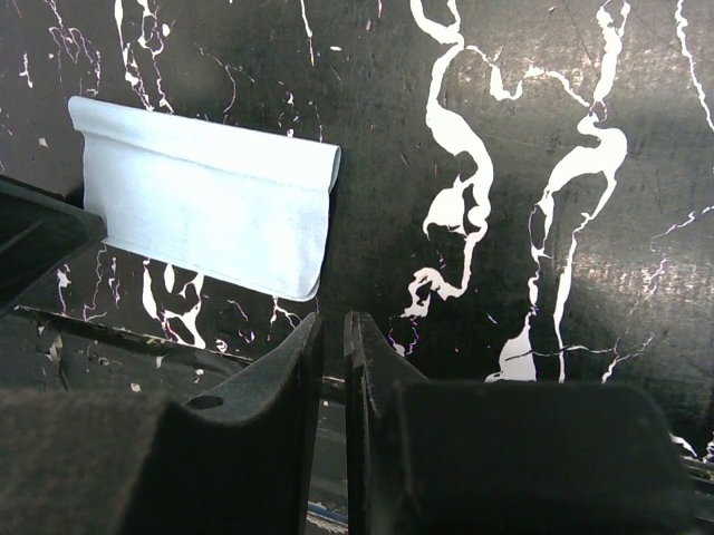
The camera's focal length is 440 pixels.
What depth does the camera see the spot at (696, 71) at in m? 0.12
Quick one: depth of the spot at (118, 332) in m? 0.24
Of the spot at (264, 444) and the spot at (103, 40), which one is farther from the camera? spot at (103, 40)
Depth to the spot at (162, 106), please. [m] 0.19
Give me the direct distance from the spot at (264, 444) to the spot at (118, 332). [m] 0.23
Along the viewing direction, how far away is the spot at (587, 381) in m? 0.16
